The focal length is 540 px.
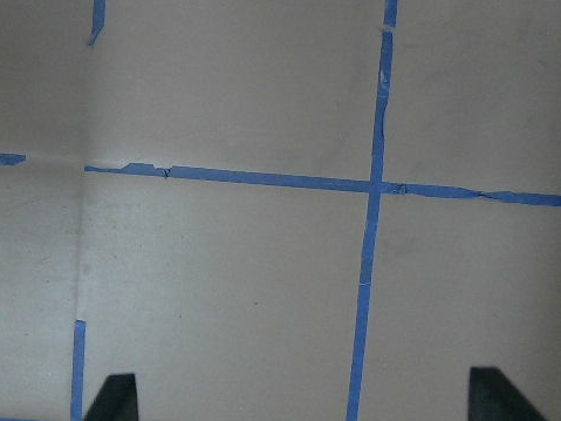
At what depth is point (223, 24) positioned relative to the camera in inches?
17.76

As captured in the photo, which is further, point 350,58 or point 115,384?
point 350,58

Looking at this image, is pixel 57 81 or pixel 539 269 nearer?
pixel 57 81

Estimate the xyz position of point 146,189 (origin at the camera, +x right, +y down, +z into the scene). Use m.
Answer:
(-0.116, -0.018, 0.468)

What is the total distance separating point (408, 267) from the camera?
1.580 ft

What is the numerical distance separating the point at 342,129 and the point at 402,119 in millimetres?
51

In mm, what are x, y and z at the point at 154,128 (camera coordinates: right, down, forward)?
(-109, -70, 461)

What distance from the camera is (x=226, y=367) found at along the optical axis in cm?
49.0

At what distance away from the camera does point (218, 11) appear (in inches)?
17.70

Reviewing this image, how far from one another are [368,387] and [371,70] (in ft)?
0.909

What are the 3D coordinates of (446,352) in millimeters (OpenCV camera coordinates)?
(146, 125, 492)

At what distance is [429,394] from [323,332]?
10.9 cm

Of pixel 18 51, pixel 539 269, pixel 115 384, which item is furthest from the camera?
pixel 539 269

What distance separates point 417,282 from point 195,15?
0.298 meters

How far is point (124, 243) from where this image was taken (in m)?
0.474

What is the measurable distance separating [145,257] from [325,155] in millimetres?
180

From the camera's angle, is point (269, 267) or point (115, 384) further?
point (269, 267)

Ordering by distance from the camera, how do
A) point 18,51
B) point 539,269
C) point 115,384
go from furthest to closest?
point 539,269 > point 18,51 > point 115,384

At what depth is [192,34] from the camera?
45.2cm

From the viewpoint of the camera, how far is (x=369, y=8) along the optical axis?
45.2 centimetres

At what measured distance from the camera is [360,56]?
0.457 metres

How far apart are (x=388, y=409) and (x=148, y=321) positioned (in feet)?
0.746

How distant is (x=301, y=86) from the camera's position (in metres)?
0.459
